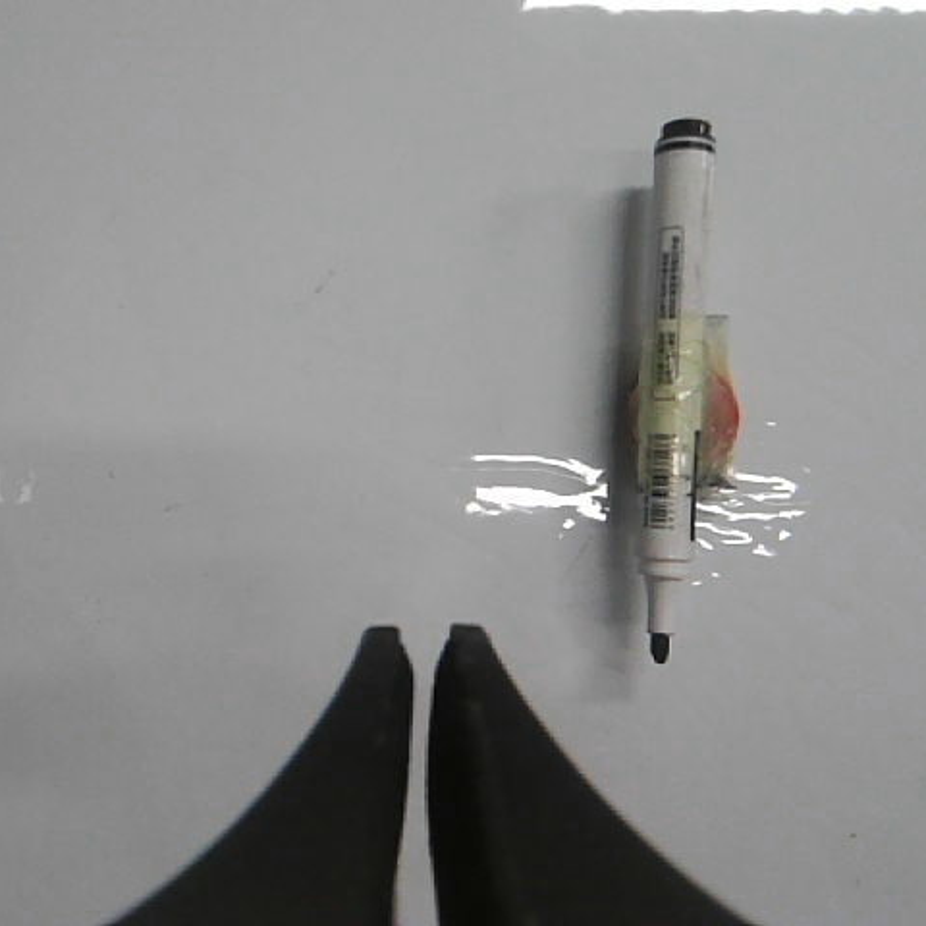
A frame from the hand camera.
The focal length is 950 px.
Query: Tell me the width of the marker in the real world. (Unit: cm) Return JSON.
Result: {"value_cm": 1.6}
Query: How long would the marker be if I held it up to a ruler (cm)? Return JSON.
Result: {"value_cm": 13.7}
